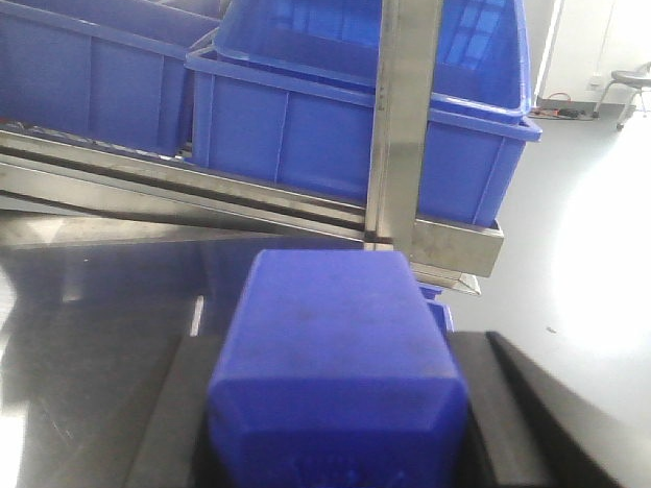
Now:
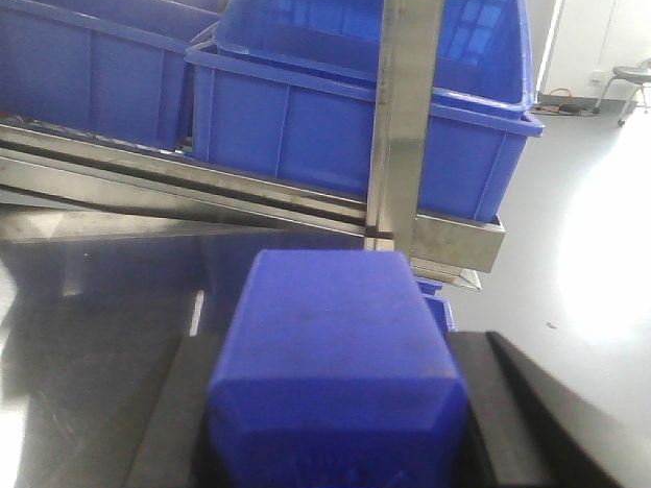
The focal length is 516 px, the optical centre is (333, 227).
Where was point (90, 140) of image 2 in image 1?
[90, 146]
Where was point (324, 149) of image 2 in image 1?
[324, 154]
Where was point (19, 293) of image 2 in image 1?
[18, 299]
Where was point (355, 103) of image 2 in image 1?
[354, 109]
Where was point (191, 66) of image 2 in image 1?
[191, 72]
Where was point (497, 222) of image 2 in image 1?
[496, 227]
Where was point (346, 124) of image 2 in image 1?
[345, 129]
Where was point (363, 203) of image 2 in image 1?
[362, 208]
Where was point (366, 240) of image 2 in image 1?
[366, 245]
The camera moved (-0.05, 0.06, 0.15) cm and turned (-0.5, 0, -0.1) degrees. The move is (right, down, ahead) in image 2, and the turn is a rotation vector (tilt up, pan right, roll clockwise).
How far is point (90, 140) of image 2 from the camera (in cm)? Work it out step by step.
Same point in image 1: (90, 146)
Lens distortion: small
Corrected for the turn = (90, 146) rotated by (0.5, 0, 0.1) degrees = (90, 141)
Parallax in y = 141 - 140 = 1 px, too small to triangulate
Depth ~ 73.7 cm
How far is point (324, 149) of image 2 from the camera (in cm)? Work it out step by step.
Same point in image 1: (324, 154)
Lens distortion: small
Corrected for the turn = (324, 154) rotated by (0.5, 0, 0.1) degrees = (324, 149)
Parallax in x = 324 - 324 = 0 px, too small to triangulate
Depth ~ 71.6 cm
